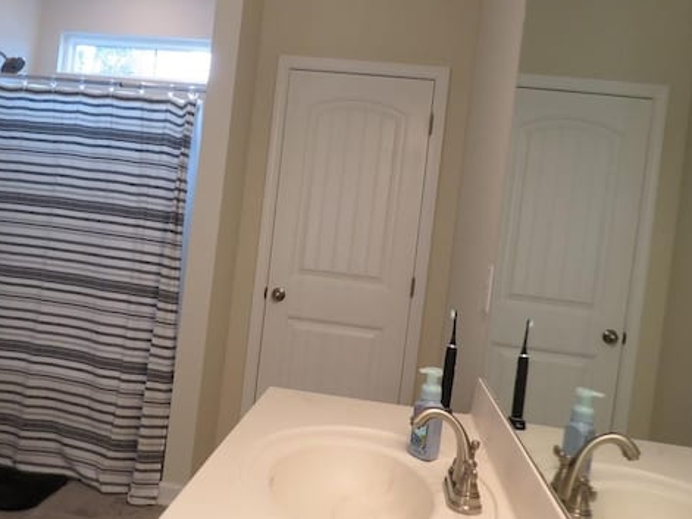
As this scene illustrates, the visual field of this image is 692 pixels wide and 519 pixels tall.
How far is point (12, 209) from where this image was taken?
2.39 meters

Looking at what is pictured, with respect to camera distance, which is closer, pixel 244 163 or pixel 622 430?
pixel 622 430

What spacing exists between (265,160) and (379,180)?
0.58 meters

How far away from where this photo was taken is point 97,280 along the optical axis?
2.37 meters

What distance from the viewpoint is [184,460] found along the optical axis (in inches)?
93.2

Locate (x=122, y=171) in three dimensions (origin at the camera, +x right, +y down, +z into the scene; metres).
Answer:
(-1.02, -0.40, 2.36)

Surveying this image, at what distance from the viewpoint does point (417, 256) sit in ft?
8.69

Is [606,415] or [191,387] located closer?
[606,415]

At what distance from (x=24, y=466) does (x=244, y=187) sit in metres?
1.69

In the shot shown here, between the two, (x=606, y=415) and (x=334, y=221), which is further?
(x=334, y=221)

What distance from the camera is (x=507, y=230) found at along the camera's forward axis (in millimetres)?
1383

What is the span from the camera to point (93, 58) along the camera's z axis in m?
3.16

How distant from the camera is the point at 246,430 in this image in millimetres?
1167

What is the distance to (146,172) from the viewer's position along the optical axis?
2.35 m

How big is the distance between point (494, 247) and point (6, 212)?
2.20m

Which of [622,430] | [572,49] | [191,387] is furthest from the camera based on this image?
[191,387]

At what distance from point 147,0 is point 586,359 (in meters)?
3.14

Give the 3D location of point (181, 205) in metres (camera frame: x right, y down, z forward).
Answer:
(-0.75, -0.25, 2.36)

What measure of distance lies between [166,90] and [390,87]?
3.49 feet

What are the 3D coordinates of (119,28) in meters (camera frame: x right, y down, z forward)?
(-1.35, -1.38, 3.06)

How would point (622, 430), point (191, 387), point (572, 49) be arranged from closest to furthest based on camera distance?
point (622, 430) → point (572, 49) → point (191, 387)

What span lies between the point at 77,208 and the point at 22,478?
129 centimetres

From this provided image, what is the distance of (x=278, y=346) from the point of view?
2.67m
